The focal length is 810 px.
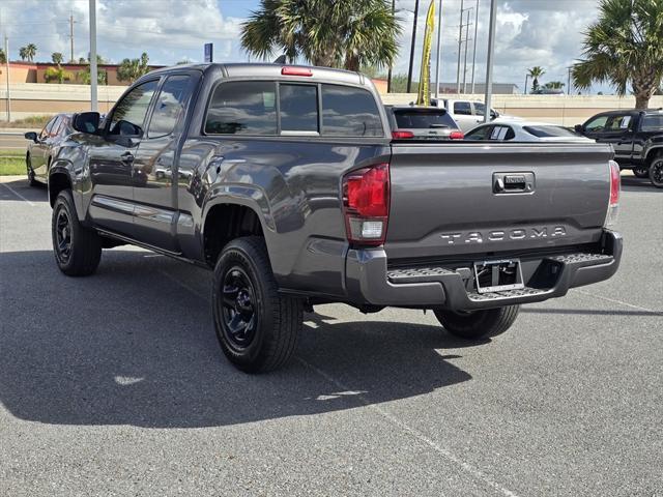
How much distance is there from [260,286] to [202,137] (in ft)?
4.65

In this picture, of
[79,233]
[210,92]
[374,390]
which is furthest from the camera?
[79,233]

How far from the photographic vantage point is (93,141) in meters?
7.37

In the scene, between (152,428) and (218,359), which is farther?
(218,359)

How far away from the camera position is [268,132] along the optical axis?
6.08 meters

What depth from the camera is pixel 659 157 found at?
19.1 m

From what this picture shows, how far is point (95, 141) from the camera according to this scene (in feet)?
24.1

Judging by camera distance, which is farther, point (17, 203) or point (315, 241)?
point (17, 203)

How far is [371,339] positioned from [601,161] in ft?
6.96

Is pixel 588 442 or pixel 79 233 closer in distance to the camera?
pixel 588 442

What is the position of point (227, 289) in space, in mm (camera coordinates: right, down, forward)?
(-677, 266, 5281)

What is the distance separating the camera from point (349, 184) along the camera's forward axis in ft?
13.8

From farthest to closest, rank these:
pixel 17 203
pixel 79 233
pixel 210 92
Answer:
pixel 17 203 → pixel 79 233 → pixel 210 92

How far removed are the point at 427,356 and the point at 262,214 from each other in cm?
167

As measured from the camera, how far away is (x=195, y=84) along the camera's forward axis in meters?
5.98

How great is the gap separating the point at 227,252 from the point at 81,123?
278 cm

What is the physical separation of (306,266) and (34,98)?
2024 inches

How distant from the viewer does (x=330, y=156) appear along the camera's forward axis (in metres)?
4.36

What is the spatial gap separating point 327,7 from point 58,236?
702 inches

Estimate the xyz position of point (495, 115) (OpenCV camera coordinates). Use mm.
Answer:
(6501, -5270, 32156)

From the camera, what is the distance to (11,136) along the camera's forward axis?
36750mm

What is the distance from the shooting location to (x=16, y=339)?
228 inches

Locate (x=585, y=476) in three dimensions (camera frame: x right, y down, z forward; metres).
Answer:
(1.18, 1.06, 3.77)
